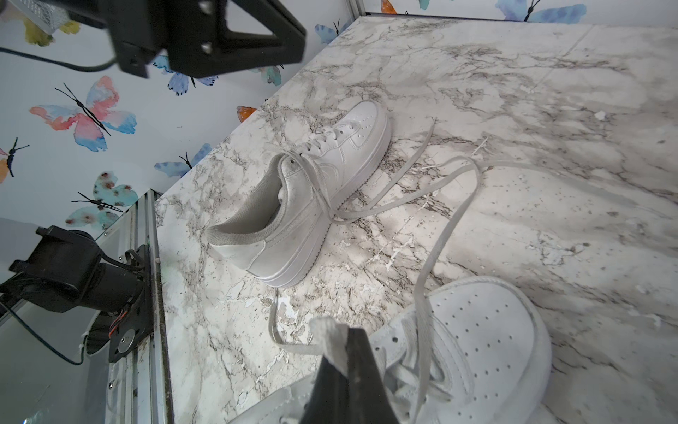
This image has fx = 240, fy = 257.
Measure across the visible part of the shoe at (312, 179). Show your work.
True span: about 26.3 cm
Edge pixels: (243, 269), (372, 102)
Span in the image = sqrt((372 - 243)^2 + (269 - 102)^2) = 211 px
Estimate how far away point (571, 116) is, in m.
0.263
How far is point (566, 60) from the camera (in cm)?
30.4
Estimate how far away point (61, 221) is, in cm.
54.2
